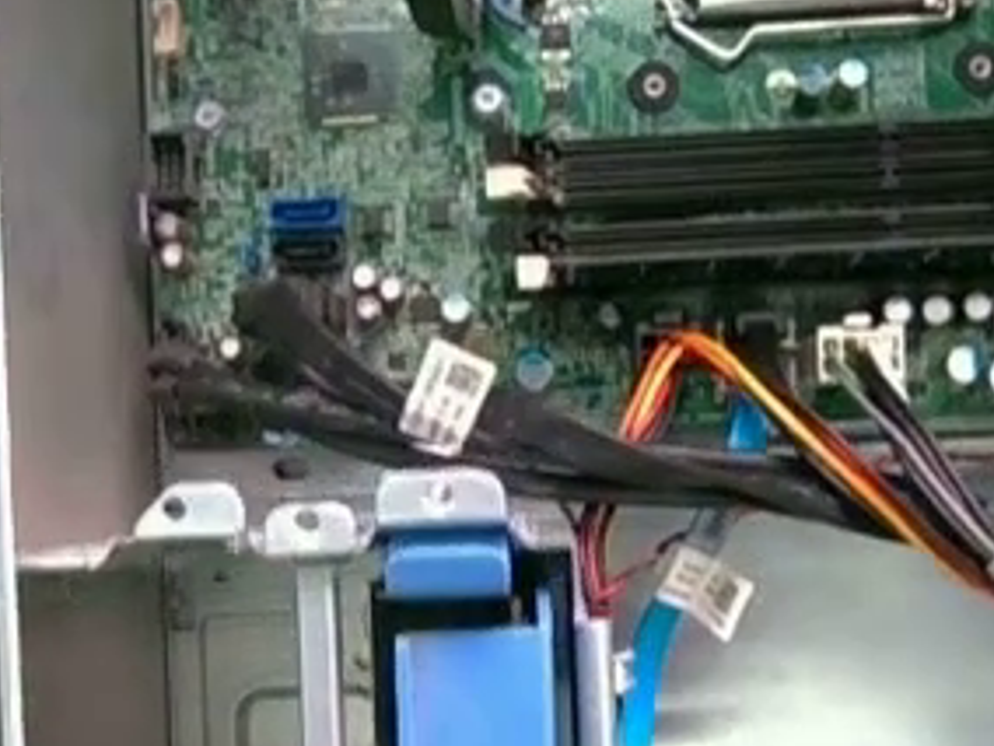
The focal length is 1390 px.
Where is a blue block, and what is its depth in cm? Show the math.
Pixel: (477, 726)
Edges: (398, 723), (556, 717)
Size in the image = √((556 − 398)² + (723 − 717)²) = 158 px
Actual size ≈ 2.1 cm
Depth = focal length × actual size / size in the image = 1390 × 2.1 / 158 = 18.5 cm
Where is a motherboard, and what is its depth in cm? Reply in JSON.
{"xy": [610, 5], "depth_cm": 32.3}
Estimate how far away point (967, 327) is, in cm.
31.5
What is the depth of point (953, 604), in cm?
33.6
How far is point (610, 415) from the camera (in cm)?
32.2
